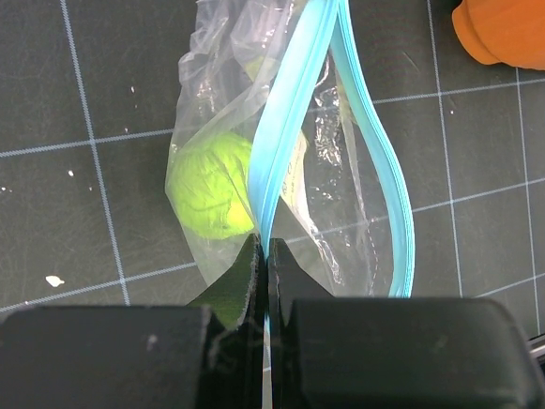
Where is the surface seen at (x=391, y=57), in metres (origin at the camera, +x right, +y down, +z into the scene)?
(0.111, -0.137, 0.340)

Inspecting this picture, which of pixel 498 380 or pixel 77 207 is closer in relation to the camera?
pixel 498 380

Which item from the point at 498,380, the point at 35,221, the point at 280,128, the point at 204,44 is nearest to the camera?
the point at 498,380

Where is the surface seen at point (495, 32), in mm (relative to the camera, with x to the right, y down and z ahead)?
(194, -150, 314)

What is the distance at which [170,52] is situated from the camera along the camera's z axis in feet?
0.93

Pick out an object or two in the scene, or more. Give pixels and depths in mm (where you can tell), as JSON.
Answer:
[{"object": "teal zipper", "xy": [279, 133], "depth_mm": 120}, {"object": "lime-green fruit", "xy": [209, 185]}, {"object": "bag", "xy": [344, 200], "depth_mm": 346}]

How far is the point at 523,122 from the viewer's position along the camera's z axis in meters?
0.39

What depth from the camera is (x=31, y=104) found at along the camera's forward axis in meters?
0.26

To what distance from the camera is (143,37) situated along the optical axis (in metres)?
0.28

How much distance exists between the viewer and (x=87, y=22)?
0.871ft

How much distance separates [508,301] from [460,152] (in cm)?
17.9

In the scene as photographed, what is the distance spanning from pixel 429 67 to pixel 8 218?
379mm

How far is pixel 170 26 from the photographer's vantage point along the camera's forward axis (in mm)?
282

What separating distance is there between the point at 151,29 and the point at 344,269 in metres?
0.27

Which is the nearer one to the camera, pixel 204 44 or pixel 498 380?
pixel 498 380

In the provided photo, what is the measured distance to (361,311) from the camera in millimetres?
34

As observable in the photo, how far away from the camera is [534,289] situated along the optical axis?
413mm

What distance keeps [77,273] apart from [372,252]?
26.1 centimetres
